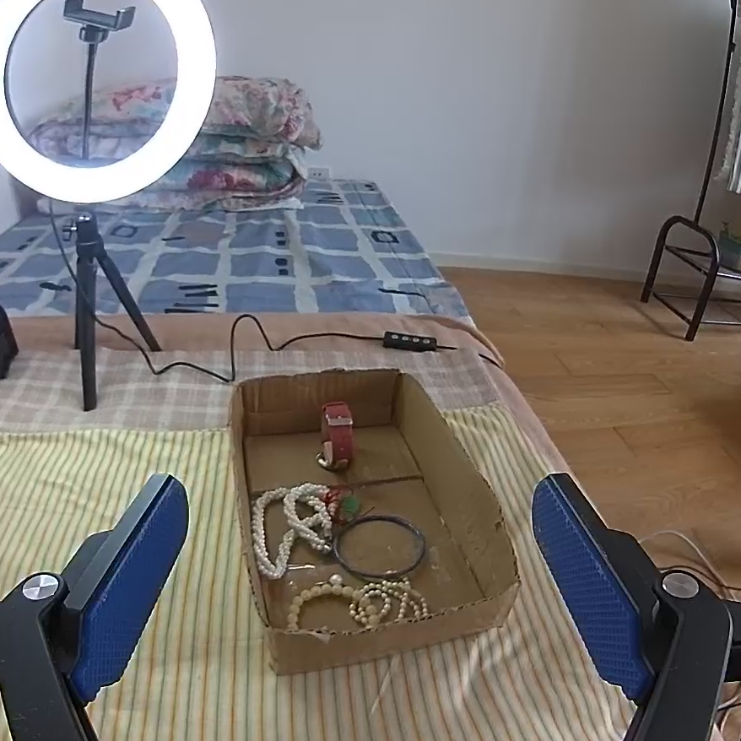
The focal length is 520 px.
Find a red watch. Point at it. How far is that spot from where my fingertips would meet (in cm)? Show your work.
Where the fingertips would meet: pixel (364, 483), depth ≈ 12.9 cm
Red watch: pixel (338, 429), depth ≈ 42.0 cm
Ahead = object depth − fingertip depth = 42.0 − 12.9 = 29.1 cm
Right of the fingertips ≈ -1.9 cm
Down from the fingertips ≈ 3.6 cm
Distance = √(ahead² + right² + down²) = √(29.1² + (-1.9)² + 3.6²) = 29.4 cm
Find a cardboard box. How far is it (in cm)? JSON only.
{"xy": [459, 454], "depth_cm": 40.1}
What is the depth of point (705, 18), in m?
1.459
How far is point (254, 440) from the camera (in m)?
0.475
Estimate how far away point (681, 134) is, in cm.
171.8
